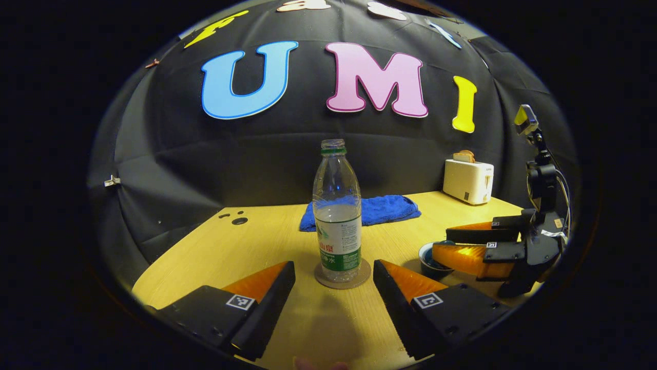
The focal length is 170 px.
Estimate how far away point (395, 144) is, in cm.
48.7
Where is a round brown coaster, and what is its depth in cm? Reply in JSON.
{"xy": [361, 278], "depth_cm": 21.1}
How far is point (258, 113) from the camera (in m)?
0.380
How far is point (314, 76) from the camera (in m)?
0.356
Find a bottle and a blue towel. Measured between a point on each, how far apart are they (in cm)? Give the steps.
Bottle: at (336, 190), depth ≈ 16.6 cm
Blue towel: at (391, 208), depth ≈ 44.0 cm
Offset in the image plane ≈ 17.1 cm
Depth offset = 44.0 - 16.6 = 27.4 cm
Distance = sqrt(offset in the image plane^2 + depth offset^2) = sqrt(17.1^2 + 27.4^2) = 32.3 cm
